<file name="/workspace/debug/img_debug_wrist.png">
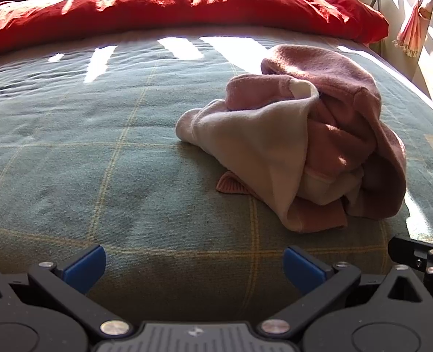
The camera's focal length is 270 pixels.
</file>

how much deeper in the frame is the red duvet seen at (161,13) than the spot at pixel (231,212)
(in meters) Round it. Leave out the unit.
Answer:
0.47
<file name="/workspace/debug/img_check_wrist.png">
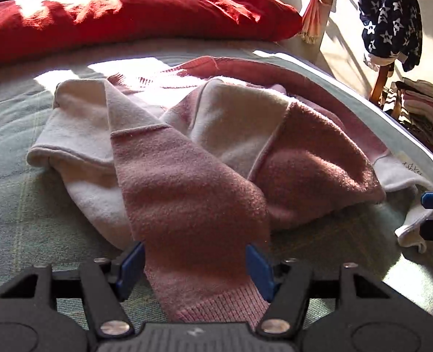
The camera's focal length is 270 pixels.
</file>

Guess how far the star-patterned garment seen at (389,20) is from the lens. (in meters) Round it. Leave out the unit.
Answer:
0.77
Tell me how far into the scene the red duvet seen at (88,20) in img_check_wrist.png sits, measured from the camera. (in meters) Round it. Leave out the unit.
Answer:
0.54
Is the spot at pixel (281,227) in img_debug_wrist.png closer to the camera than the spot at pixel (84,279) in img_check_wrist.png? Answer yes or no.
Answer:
No.
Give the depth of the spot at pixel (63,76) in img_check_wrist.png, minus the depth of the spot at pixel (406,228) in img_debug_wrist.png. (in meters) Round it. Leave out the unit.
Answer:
0.18
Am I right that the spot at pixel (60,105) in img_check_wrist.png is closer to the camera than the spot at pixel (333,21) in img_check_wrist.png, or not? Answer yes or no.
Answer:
Yes.
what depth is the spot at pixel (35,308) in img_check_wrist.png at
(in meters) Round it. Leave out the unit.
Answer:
0.05
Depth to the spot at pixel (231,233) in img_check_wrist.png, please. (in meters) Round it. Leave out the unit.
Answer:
0.21
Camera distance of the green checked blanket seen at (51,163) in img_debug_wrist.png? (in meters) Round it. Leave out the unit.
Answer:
0.31
